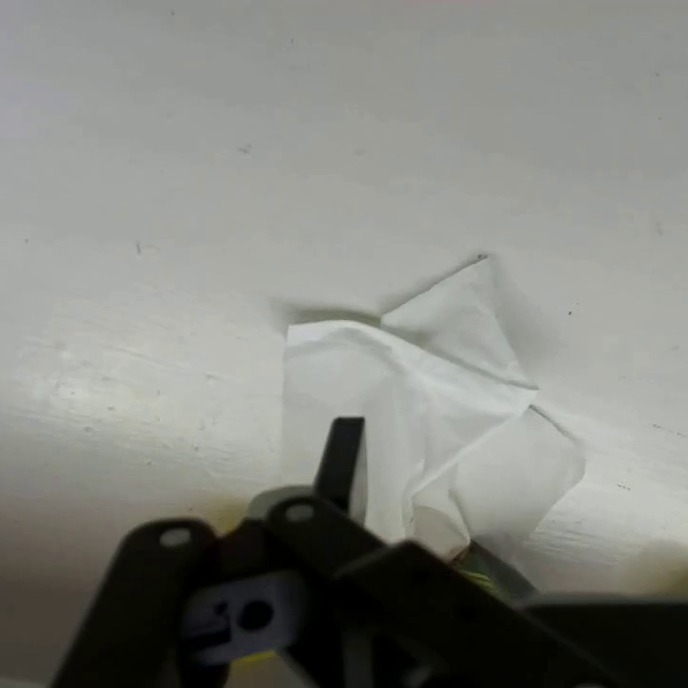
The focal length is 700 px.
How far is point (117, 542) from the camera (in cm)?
34.5
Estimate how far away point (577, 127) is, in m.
0.34
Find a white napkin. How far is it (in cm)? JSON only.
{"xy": [439, 423], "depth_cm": 33.2}
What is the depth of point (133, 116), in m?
0.31
